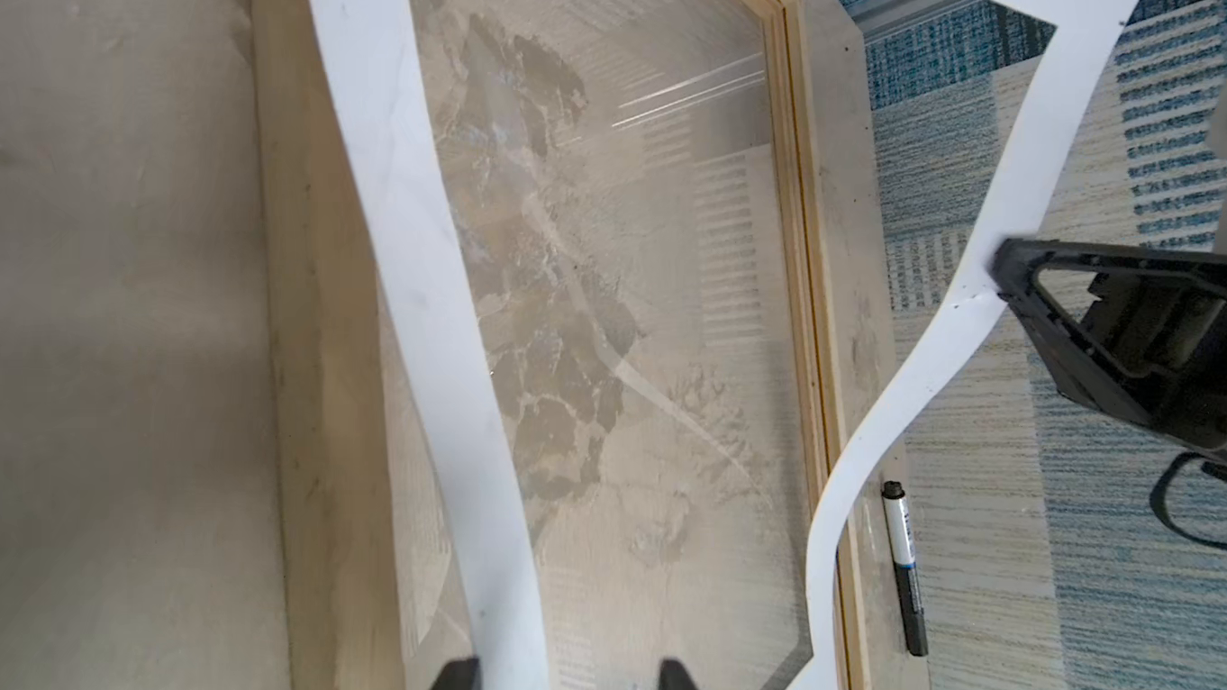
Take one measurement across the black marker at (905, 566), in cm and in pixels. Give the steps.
True size: about 15.0 cm
Opposite edges: (891, 481), (920, 656)
Size in the image = sqrt((920 - 891)^2 + (656 - 481)^2) = 177 px
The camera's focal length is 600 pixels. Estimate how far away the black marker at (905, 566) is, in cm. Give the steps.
Distance = focal length * true size / size in the image = 600 * 15.0 / 177 = 50.8 cm
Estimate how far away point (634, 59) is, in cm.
25.6
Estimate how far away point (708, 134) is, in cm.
30.5
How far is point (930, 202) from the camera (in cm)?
60.3
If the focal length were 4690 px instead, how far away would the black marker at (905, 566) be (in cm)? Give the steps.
Distance = focal length * true size / size in the image = 4690 * 15.0 / 177 = 397.5 cm
